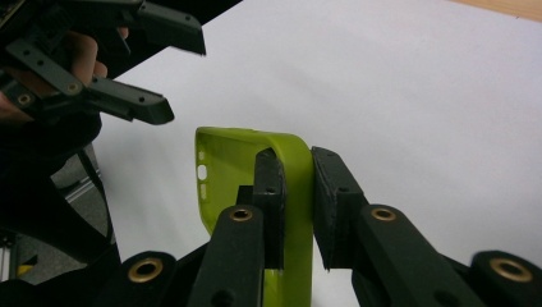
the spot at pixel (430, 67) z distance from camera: 30.8 centimetres
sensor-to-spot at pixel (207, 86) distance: 40.6 centimetres
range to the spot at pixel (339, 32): 39.3 centimetres
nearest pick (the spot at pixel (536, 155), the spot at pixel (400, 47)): the spot at pixel (536, 155)
